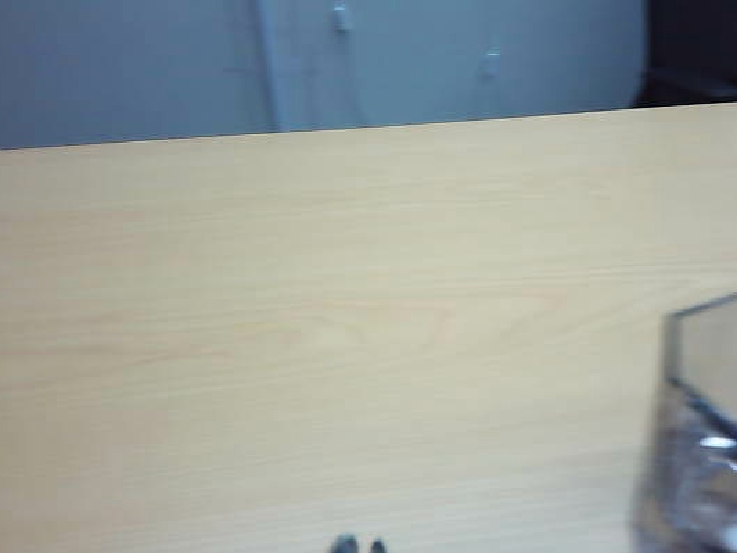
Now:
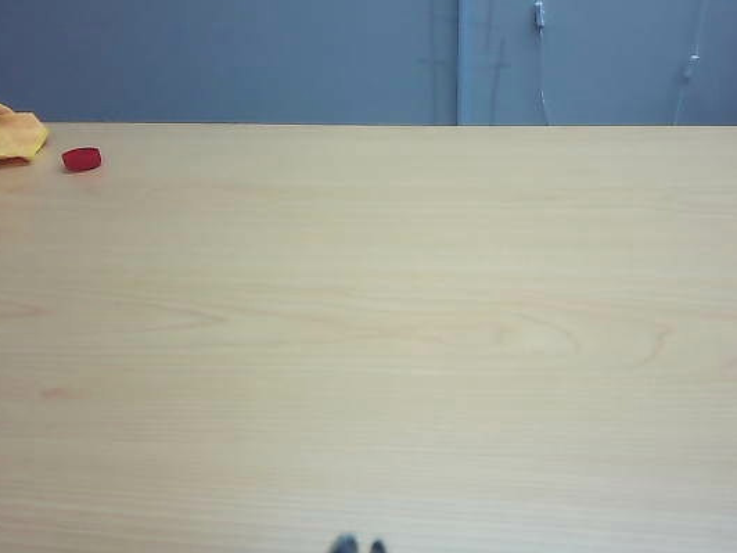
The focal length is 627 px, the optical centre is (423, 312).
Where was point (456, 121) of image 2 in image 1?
[275, 129]
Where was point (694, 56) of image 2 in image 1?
[493, 53]
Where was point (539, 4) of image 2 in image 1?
[340, 9]
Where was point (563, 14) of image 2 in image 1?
[364, 17]
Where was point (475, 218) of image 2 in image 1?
[268, 229]
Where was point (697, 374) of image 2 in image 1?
[472, 352]
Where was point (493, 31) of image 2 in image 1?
[298, 36]
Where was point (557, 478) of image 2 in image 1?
[343, 473]
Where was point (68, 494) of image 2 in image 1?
out of view
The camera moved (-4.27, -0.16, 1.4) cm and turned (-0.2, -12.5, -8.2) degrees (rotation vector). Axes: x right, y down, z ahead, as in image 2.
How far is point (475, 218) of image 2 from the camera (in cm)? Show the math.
Same point in image 1: (268, 229)
Lens distortion: small
Corrected for the turn = (268, 229) rotated by (0.2, 12.5, 8.2) degrees = (420, 218)
Disparity in x = 420 - 475 = -55 px
Pixels from centre = 420 - 423 = -3 px
Depth = (focal length * move right - pixels from centre * move ahead) / disparity = (627 * (-4.27) - (-3) * 1.4) / (-55) = (-2677.29 - (-4.2)) / (-55) = -2673.09 / (-55) = 48.6 cm
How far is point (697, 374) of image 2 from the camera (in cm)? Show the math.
Same point in image 1: (472, 352)
Lens distortion: small
Corrected for the turn = (472, 352) rotated by (0.2, 12.5, 8.2) degrees = (607, 368)
Disparity in x = 607 - 697 = -90 px
Pixels from centre = 607 - 423 = 184 px
Depth = (focal length * move right - pixels from centre * move ahead) / disparity = (627 * (-4.27) - 184 * 1.4) / (-90) = (-2677.29 - 257.6) / (-90) = -2934.89 / (-90) = 32.6 cm
